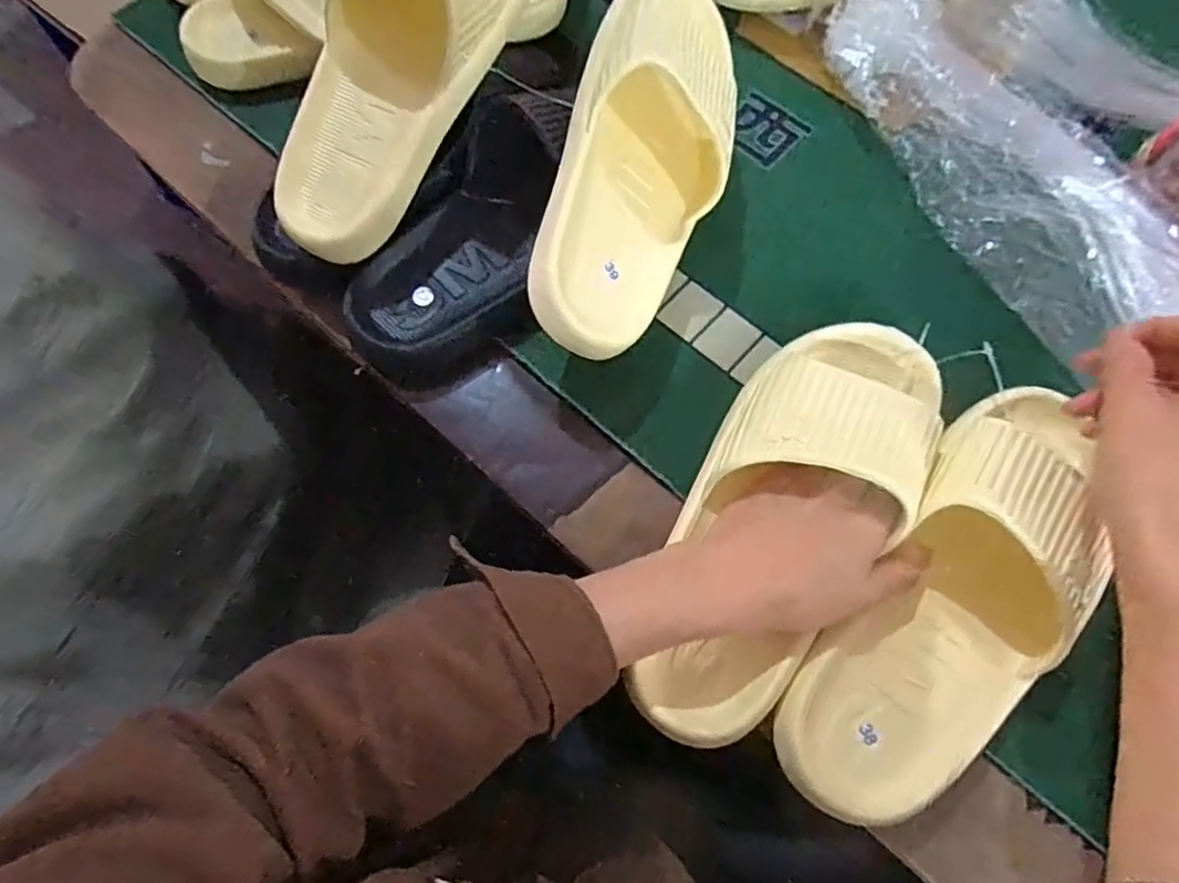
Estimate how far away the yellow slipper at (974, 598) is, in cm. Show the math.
Edge pixels: (1076, 418), (832, 817)
Real size parallel to the image plane ≈ 24.5 cm
Apparent size = √((1076 - 832)² + (817 - 418)²) = 468 px
Focal length ≈ 670 px
Distance from the camera = focal length · real size / apparent size = 670 · 24.5 / 468 = 35.1 cm
